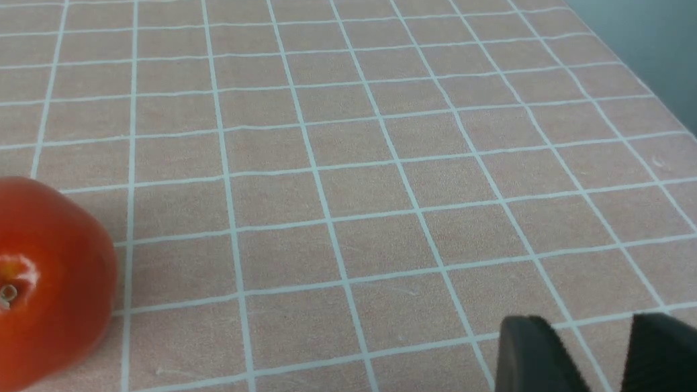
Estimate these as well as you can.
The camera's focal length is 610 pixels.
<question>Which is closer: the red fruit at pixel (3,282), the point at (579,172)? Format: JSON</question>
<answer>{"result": "red fruit at pixel (3,282)"}</answer>
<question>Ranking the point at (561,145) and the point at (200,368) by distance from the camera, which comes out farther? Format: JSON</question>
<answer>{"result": "point at (561,145)"}</answer>
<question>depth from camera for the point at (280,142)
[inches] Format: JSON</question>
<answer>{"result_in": 13.1}</answer>
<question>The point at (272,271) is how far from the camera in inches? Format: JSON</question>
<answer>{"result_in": 10.6}</answer>
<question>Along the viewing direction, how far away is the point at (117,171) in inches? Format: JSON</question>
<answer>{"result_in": 12.1}</answer>
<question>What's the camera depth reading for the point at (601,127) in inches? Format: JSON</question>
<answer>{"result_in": 14.1}</answer>
